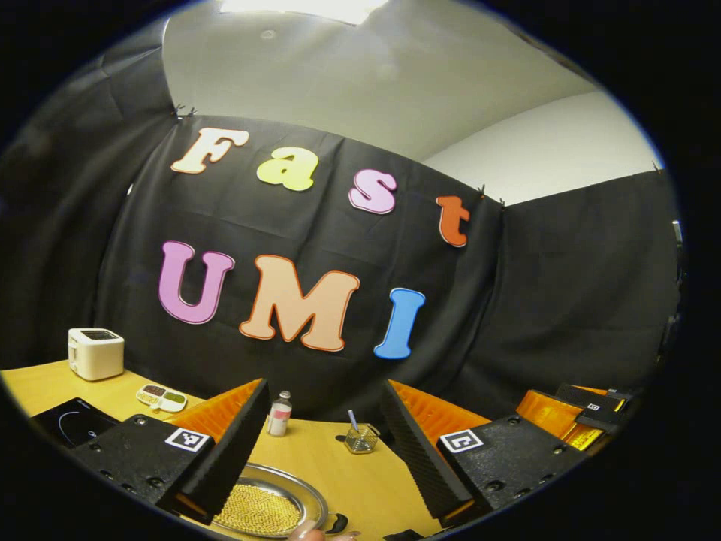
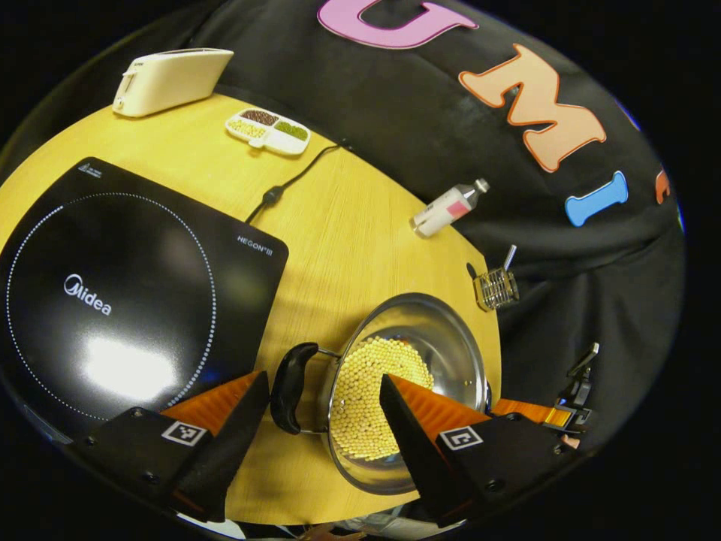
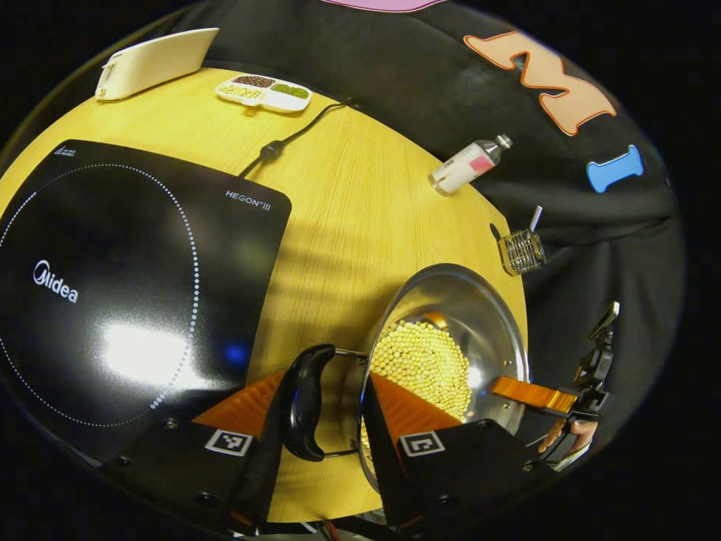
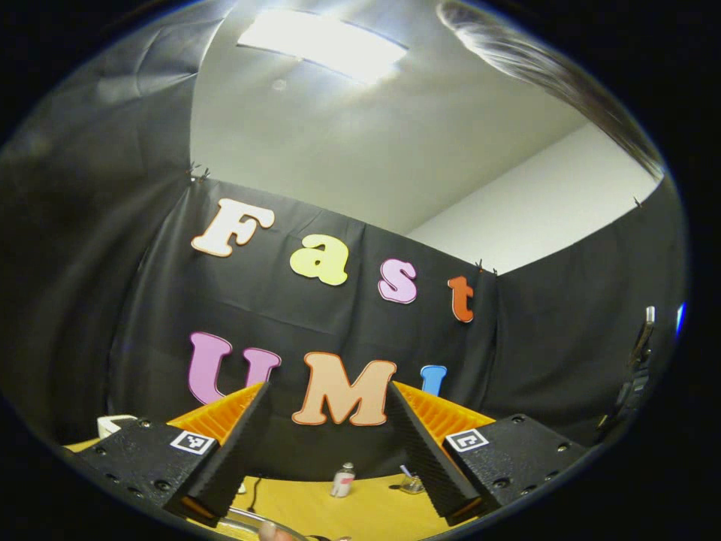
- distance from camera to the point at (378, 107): 60.0in.
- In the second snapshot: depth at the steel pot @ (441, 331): 12.6in.
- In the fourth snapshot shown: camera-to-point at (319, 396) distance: 27.0in.
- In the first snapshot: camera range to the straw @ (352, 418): 25.7in.
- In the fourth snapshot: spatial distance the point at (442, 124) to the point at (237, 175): 77.5in.
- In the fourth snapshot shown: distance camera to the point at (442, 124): 64.7in.
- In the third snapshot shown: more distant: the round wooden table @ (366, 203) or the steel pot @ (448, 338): The round wooden table.
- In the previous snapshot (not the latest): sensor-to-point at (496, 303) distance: 10.2in.
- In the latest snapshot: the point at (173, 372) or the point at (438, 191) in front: The point at (173, 372).
